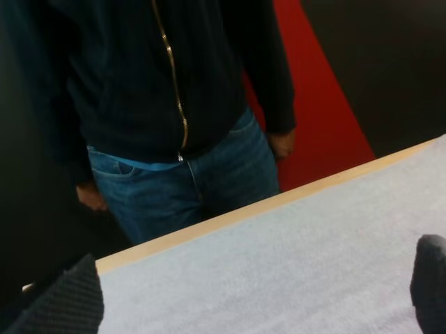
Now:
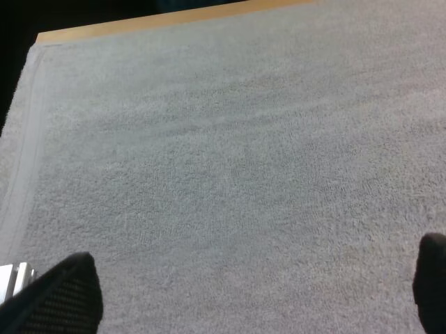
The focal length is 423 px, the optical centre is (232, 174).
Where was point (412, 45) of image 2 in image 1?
[349, 281]
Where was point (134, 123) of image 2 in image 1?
out of view
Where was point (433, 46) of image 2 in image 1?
[365, 280]
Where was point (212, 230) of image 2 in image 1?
out of view
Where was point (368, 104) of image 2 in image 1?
out of view
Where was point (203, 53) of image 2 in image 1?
[178, 307]
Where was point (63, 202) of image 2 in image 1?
out of view
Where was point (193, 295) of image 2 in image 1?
out of view
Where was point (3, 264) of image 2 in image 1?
out of view
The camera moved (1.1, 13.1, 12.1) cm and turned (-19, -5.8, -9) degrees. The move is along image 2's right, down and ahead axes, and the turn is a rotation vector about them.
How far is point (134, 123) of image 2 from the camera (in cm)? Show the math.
Match in image 1: out of view, so can't triangulate
Depth by eye ≈ 47.7 cm
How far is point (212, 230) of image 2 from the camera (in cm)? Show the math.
Match in image 1: out of view, so can't triangulate
Depth by eye ≈ 35.7 cm
